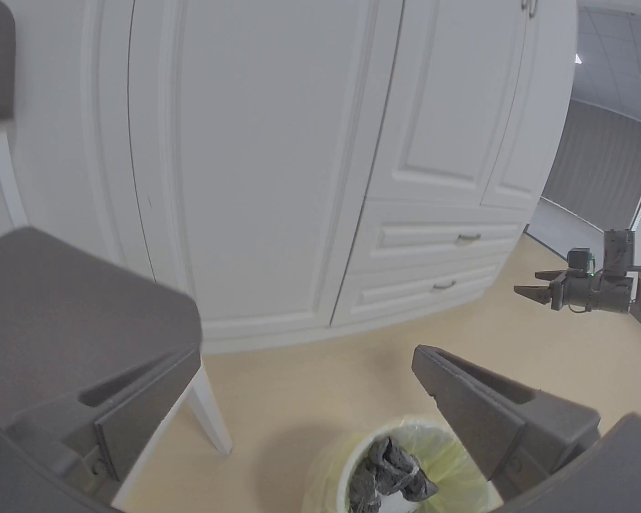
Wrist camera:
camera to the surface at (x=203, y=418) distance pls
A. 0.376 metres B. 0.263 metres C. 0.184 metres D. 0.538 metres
B. 0.263 metres

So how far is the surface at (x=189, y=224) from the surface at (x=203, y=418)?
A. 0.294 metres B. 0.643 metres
A. 0.294 metres

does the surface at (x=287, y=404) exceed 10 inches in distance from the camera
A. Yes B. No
A. Yes

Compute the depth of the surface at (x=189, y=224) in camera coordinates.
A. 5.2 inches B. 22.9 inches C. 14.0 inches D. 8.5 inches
C. 14.0 inches

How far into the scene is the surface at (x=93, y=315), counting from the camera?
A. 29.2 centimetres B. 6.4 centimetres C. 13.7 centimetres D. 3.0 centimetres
C. 13.7 centimetres

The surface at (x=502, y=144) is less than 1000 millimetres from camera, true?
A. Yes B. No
A. Yes

